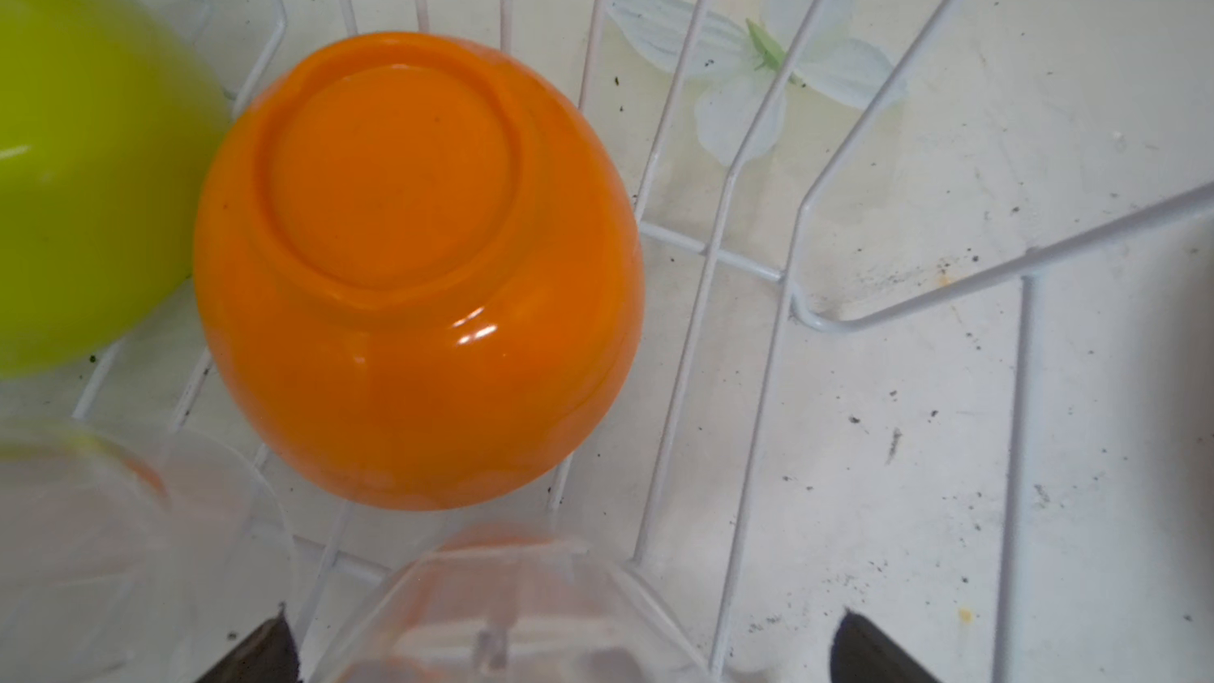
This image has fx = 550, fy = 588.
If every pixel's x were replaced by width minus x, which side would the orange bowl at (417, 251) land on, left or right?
right
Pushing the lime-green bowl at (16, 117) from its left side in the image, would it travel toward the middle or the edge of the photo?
the middle
